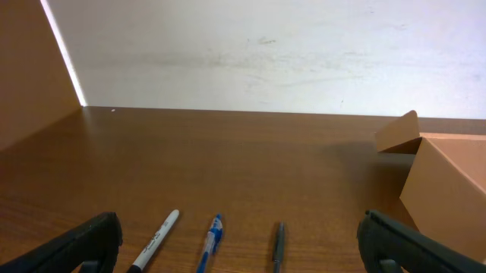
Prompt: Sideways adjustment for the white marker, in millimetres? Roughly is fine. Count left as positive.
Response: +104

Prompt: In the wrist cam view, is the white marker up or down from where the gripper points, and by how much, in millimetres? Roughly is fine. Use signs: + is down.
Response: +161

